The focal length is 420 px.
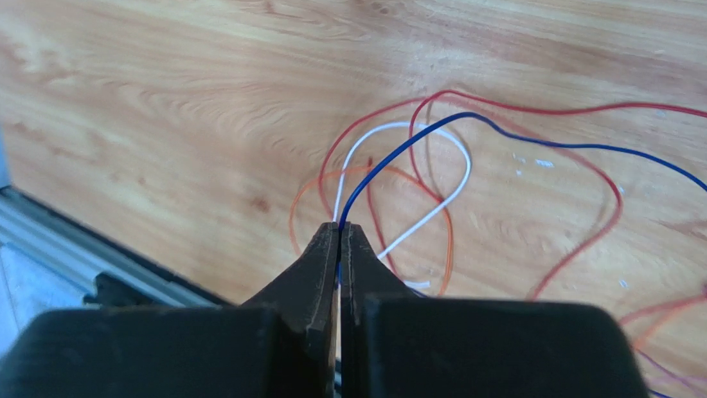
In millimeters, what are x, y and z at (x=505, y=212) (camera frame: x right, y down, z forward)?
(88, 8, 243)

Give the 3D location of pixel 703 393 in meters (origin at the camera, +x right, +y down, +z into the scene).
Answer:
(0.192, 0.107, 0.238)

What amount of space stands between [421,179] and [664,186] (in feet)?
0.398

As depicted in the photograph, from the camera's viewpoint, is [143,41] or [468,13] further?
[143,41]

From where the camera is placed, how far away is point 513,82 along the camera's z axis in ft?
0.704

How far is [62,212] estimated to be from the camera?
1.468ft

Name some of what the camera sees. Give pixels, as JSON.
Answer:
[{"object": "blue cable", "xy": [511, 135]}]

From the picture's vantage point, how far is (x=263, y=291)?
8.6 centimetres

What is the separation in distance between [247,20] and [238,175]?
114mm

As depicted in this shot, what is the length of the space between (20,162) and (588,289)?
0.551m

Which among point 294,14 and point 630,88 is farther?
point 294,14

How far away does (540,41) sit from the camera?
20.3cm

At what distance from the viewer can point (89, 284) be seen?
1.557ft

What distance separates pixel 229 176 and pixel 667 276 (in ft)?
0.935

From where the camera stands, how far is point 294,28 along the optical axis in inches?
9.92

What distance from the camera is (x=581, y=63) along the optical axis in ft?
0.654

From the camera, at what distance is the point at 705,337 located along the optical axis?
8.89 inches

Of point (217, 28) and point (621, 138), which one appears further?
point (217, 28)
